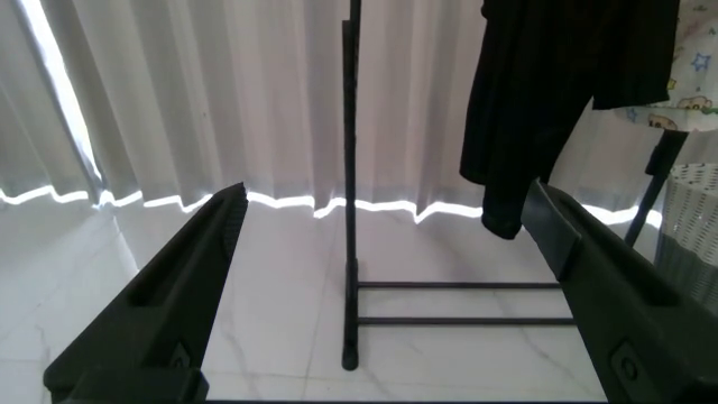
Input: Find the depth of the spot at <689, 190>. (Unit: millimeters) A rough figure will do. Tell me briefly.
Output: The spot at <689, 190> sits about 763 mm away.
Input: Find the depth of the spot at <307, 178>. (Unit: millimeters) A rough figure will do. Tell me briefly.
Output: The spot at <307, 178> sits about 1540 mm away.
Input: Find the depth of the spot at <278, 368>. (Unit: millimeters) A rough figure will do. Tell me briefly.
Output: The spot at <278, 368> sits about 866 mm away.
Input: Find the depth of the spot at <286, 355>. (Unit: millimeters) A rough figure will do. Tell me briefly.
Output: The spot at <286, 355> sits about 900 mm away.
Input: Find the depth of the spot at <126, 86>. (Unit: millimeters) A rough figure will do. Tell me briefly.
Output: The spot at <126, 86> sits about 1309 mm away.
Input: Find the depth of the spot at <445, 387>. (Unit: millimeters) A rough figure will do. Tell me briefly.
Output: The spot at <445, 387> sits about 834 mm away.
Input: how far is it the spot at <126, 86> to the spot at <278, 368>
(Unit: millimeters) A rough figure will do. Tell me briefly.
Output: Somewhere around 1131 mm.
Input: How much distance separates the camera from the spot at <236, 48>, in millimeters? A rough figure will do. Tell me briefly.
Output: I'd estimate 1302 mm.
